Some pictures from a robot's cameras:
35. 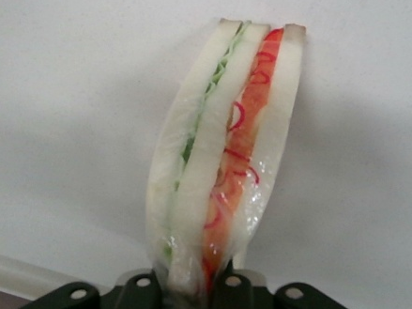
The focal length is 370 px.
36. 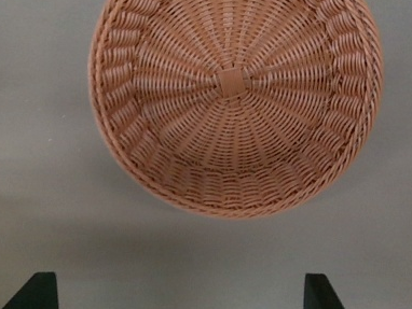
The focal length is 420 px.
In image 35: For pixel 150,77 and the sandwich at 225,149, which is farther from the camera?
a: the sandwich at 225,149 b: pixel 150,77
b
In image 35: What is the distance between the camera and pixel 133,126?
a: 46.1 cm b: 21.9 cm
b
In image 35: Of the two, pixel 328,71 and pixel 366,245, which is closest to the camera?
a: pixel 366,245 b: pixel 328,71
b
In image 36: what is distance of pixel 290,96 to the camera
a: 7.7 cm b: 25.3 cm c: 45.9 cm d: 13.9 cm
c
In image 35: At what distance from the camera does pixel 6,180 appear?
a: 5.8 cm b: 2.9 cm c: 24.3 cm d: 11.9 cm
c
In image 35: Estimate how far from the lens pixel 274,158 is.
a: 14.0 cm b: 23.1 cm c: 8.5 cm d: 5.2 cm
a
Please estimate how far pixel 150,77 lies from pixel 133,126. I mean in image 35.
3.1 cm
